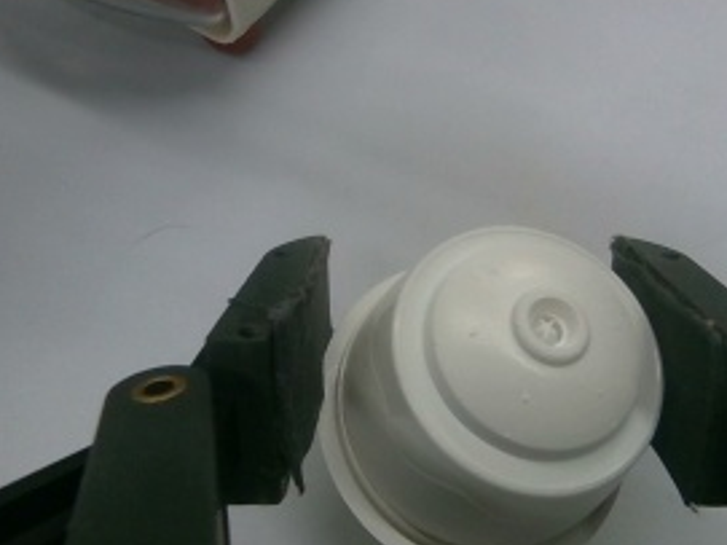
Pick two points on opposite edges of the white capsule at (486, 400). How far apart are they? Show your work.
Physical span: about 4.9 cm
Edge pixels: (345, 495), (635, 301)
Span in pixels = sqrt((635 - 345)^2 + (495 - 301)^2) = 349 px
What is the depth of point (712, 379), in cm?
7.1
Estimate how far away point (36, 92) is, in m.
0.16
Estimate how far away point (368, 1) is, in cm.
19.0
